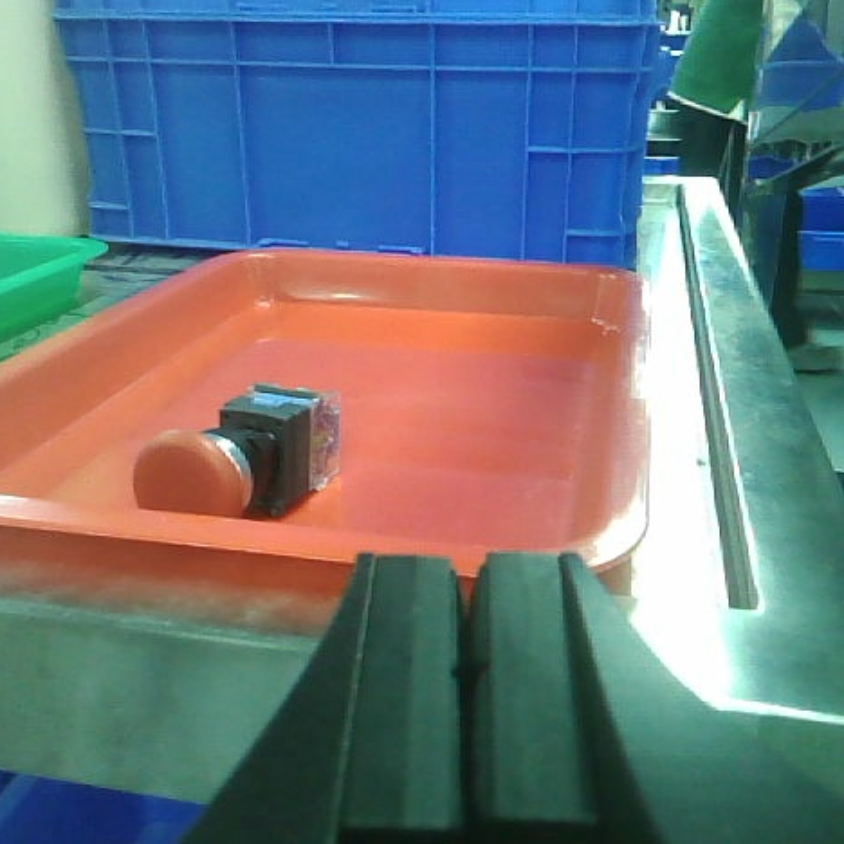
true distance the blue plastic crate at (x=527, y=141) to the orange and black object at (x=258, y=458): 37.1 centimeters
